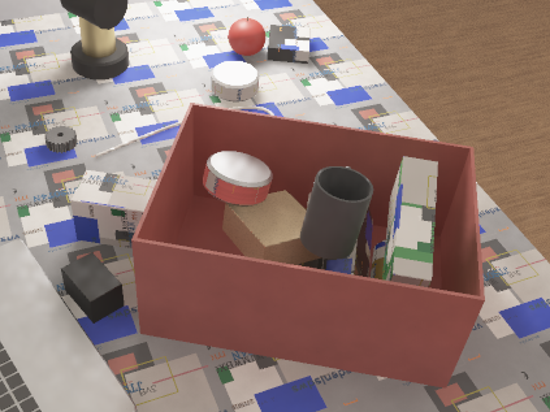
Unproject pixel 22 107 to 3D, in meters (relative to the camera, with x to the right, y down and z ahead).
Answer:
(-0.423, -0.166, 1.191)

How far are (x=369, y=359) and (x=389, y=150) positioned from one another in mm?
280

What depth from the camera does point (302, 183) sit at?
101.4 centimetres

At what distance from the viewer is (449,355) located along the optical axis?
2.673ft

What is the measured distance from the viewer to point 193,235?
1.005 metres

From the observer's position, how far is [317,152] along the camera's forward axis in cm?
97.1

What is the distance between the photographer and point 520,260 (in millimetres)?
1022

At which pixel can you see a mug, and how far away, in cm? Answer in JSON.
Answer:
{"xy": [333, 215], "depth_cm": 79.0}

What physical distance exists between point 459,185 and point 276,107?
406 millimetres

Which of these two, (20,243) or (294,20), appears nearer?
(20,243)

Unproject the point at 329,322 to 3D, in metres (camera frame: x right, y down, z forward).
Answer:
(0.062, 0.133, 0.809)

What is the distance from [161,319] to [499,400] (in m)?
0.418

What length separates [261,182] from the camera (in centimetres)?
87.3

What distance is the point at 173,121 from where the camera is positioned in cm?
119.4

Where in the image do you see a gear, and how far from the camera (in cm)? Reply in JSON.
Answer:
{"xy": [60, 139], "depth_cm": 111.0}

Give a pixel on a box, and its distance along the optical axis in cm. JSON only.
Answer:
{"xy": [269, 229], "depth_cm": 85.5}

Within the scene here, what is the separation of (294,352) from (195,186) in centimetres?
31.5

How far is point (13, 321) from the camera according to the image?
868 mm

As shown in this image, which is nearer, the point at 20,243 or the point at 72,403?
the point at 72,403
